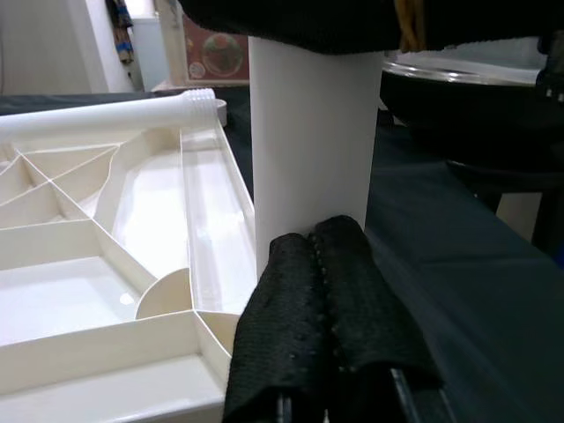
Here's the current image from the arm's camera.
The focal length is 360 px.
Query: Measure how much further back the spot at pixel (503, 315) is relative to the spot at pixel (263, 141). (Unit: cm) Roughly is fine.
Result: Looks like 10 cm.
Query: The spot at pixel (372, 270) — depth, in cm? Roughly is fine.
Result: I'd say 7 cm.
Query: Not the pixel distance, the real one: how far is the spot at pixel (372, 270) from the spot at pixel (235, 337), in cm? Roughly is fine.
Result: They're about 3 cm apart.
